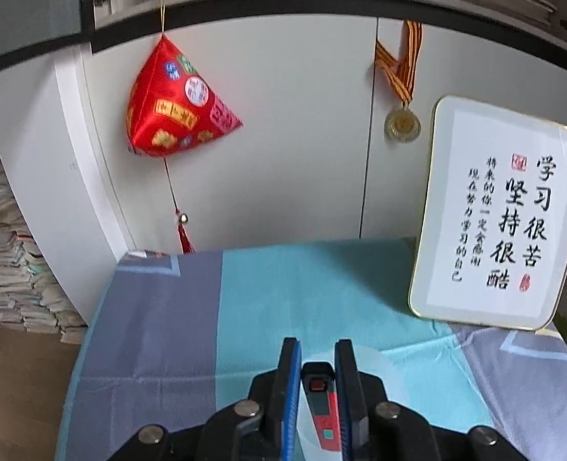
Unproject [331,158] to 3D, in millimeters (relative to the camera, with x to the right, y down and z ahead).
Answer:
(86, -135, 566)

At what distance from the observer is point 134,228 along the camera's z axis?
64.8 centimetres

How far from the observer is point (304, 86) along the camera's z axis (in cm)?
48.9

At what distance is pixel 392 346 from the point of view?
284mm

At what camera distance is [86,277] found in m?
0.651

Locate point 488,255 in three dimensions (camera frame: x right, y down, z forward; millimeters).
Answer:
(211, 21, 274)

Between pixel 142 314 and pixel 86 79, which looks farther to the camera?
pixel 86 79

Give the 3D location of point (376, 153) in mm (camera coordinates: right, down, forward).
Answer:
(170, -148, 559)

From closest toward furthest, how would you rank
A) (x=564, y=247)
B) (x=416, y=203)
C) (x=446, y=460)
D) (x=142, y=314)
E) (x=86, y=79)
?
1. (x=446, y=460)
2. (x=564, y=247)
3. (x=142, y=314)
4. (x=86, y=79)
5. (x=416, y=203)

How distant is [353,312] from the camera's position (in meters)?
0.324

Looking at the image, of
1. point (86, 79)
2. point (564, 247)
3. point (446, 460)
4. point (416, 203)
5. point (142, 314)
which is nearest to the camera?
point (446, 460)

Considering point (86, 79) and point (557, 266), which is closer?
point (557, 266)

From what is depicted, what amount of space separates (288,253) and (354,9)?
16.15 inches

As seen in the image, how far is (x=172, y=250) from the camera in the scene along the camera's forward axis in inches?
26.97

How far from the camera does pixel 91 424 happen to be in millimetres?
223

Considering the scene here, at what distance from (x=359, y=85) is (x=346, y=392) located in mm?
513

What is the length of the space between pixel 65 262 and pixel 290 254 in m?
0.578

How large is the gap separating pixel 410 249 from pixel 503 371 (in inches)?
8.17

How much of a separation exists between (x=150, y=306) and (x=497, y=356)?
1.308 ft

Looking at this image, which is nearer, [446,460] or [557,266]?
[446,460]

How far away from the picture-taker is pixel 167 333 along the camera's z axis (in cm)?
31.6

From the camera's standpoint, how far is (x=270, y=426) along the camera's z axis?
71 mm

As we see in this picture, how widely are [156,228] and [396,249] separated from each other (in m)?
0.495
